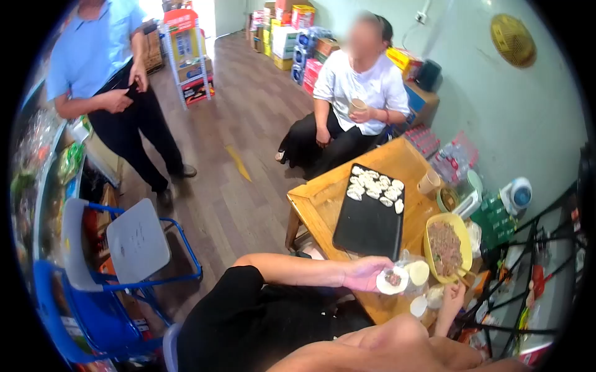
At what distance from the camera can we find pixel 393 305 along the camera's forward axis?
0.456m

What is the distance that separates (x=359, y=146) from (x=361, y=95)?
289 millimetres

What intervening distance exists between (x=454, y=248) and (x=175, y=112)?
2434 millimetres

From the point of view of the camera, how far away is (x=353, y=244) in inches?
21.43

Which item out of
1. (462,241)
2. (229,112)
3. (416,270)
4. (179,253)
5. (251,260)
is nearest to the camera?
(251,260)

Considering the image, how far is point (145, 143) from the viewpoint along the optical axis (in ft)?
2.727

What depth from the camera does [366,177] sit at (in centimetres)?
64.0

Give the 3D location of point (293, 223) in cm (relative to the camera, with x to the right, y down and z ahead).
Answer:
(-4.1, 15.4, 86.8)

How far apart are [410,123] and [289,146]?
0.883 m

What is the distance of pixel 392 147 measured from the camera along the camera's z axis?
2.586ft

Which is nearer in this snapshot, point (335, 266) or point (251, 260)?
point (335, 266)

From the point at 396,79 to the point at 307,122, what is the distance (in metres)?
0.543

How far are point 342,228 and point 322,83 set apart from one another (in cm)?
77.8

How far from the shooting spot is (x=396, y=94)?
0.765 meters

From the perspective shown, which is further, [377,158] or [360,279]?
[377,158]

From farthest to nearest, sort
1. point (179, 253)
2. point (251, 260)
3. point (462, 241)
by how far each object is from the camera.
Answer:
point (179, 253), point (462, 241), point (251, 260)

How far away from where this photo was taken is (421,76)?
1.003 m

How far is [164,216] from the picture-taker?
1.079 metres

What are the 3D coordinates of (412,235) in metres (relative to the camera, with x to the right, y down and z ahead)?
(0.388, 0.161, 0.576)

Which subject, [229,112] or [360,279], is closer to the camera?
[360,279]

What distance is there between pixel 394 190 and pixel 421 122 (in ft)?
3.560

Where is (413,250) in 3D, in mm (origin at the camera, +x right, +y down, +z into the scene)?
(370, 202, 536)

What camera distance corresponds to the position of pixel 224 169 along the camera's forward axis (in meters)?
1.356
